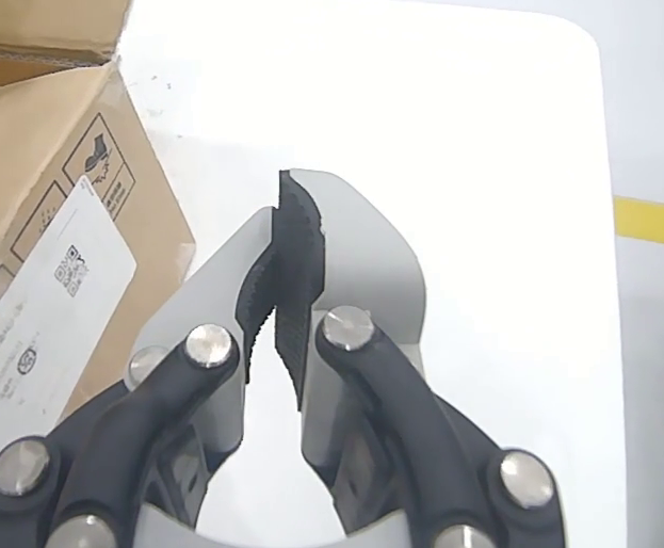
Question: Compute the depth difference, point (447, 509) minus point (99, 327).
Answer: -186 millimeters

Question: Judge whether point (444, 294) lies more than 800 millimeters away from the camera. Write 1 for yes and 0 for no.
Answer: 0

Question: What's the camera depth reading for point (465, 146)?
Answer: 391 millimeters

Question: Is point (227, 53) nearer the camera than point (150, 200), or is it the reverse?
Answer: Point (150, 200)

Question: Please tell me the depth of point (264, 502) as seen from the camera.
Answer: 283 millimeters

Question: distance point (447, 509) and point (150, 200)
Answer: 249 millimeters

